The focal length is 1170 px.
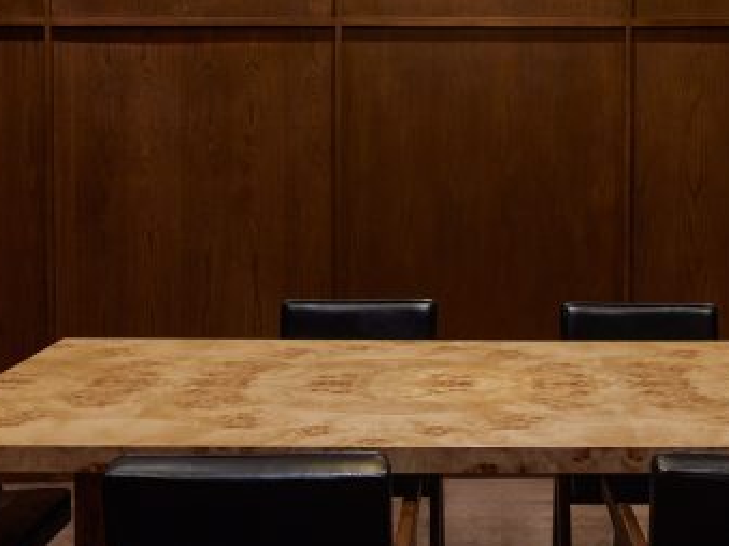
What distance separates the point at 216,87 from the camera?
4315 mm

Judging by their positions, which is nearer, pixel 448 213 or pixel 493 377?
pixel 493 377

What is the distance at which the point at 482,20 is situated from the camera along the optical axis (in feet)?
13.6

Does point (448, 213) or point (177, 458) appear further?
point (448, 213)

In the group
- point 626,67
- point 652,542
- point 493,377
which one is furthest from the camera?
point 626,67

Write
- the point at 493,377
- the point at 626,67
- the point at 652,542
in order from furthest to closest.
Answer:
the point at 626,67, the point at 493,377, the point at 652,542

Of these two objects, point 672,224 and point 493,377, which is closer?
point 493,377

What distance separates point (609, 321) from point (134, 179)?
2.01m

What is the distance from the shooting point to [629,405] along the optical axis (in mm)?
2281

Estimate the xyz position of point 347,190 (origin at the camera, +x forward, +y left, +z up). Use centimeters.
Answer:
(431, 6, 31)

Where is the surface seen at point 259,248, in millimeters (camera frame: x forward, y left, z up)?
(4371, 378, 96)

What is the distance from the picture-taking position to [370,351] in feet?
9.39

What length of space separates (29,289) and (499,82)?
1.88m

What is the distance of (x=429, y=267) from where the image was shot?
4.32m

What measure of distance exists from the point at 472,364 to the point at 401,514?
1.73ft

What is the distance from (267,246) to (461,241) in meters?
0.71

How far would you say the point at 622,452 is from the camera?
2008 mm

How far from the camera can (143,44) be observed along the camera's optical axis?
4.32 meters

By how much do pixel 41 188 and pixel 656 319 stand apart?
2.39 metres

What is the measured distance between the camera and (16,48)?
436 centimetres

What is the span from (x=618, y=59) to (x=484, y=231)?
2.62ft

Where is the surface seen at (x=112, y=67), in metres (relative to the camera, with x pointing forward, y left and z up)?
(4.35, 0.91, 0.75)

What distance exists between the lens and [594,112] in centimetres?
418
